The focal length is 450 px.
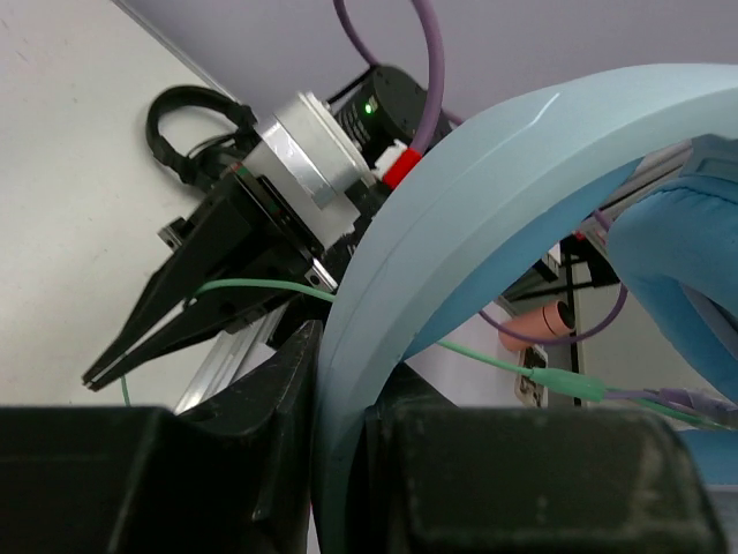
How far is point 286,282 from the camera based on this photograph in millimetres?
221

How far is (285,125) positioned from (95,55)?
56.4 centimetres

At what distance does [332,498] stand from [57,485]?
68 mm

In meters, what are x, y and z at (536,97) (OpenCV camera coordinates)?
(0.033, -0.035, 0.085)

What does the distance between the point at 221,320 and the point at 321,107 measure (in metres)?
0.116

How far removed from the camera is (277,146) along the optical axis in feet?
0.597

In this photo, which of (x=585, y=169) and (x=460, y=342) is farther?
(x=460, y=342)

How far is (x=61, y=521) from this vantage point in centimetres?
2.9

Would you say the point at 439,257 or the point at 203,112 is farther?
the point at 203,112

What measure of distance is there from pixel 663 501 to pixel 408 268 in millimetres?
53

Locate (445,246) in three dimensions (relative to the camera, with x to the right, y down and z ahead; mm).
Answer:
(14, -6, 75)

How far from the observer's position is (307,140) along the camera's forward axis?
180 mm

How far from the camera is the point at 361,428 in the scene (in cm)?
8.3

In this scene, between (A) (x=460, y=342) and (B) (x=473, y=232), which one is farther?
(A) (x=460, y=342)

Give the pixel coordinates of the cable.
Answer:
[265,284]

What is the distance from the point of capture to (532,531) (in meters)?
0.029

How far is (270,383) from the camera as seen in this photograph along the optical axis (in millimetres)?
92

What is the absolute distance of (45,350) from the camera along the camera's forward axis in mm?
413
